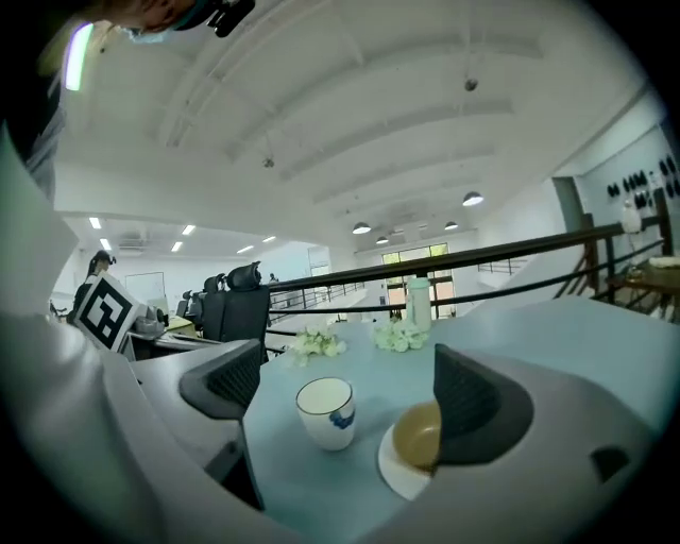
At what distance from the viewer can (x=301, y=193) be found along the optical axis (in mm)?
4344

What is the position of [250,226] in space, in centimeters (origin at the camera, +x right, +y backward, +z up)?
(-196.5, -312.0, 88.4)

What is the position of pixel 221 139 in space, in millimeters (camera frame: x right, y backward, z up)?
(-2096, -1948, 2237)

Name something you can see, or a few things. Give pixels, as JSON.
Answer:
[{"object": "white plate", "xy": [395, 476]}]

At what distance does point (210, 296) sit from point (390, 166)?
4.485m

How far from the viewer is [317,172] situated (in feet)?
12.175

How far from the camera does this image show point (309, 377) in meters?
0.356

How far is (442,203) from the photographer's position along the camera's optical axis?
5.004 meters

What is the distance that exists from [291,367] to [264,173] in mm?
4066

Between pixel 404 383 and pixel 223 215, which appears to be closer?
pixel 404 383

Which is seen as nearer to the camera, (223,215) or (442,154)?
(223,215)

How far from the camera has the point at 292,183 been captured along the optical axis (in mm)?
3948

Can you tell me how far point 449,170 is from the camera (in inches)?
137.60

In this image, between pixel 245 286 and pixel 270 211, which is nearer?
pixel 245 286

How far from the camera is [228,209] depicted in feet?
8.669

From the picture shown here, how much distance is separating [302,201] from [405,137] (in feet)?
10.270

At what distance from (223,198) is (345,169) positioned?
2.893 m

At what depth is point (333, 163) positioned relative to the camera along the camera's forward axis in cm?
345.8
